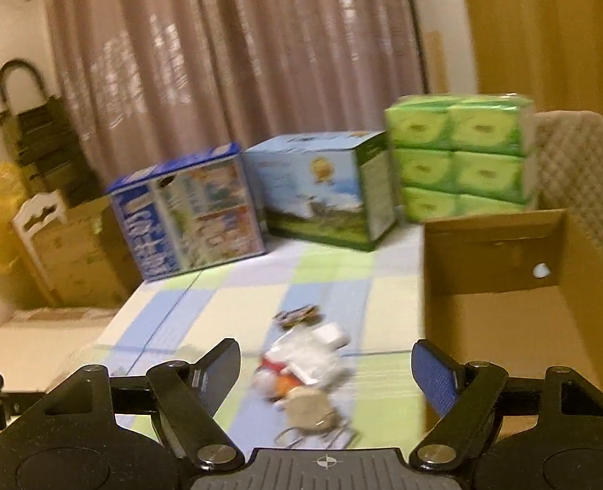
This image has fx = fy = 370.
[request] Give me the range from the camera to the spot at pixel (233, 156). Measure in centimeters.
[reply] 67.4cm
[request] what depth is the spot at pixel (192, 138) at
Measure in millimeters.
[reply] 1714mm
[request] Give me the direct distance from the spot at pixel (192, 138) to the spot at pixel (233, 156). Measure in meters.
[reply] 1.171m
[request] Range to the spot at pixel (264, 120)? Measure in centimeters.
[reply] 159.3cm
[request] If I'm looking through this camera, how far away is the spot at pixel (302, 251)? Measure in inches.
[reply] 29.7in
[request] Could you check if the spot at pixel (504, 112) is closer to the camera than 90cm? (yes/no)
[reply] yes
